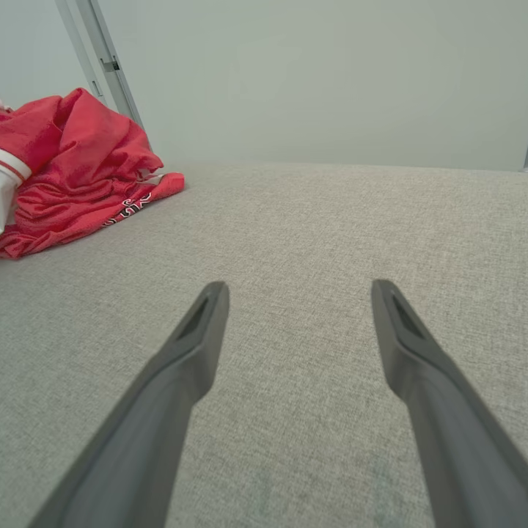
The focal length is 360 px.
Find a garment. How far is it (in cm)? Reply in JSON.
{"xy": [17, 178], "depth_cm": 32.1}
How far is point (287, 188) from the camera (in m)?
0.375
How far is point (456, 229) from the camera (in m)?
0.257
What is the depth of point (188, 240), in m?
0.310
